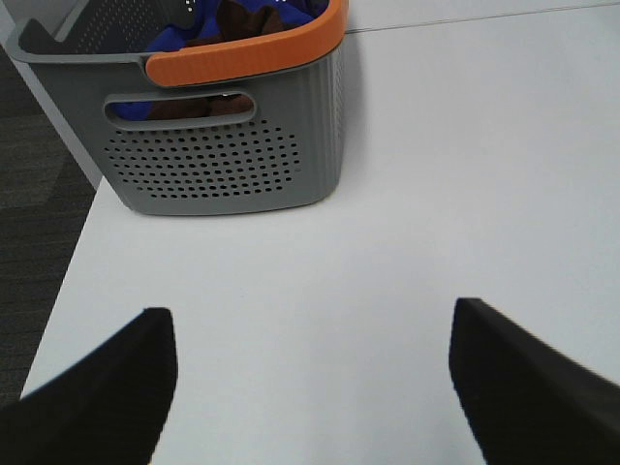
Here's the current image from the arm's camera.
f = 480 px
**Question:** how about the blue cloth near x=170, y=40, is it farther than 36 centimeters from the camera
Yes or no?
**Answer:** Yes.

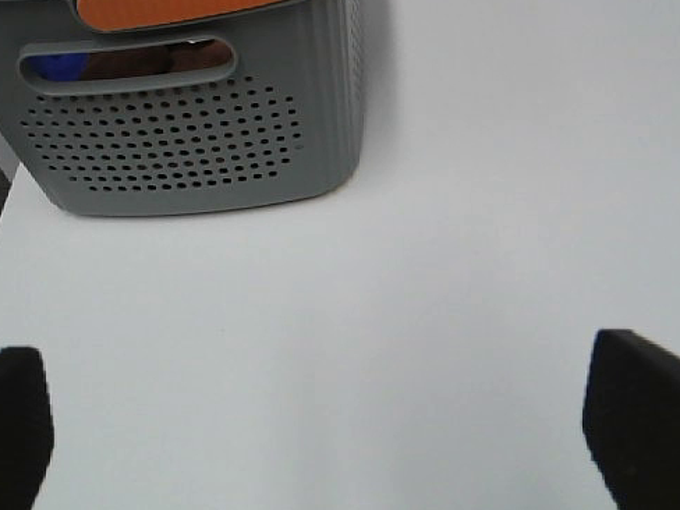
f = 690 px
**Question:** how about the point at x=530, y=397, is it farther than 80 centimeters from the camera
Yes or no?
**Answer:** No.

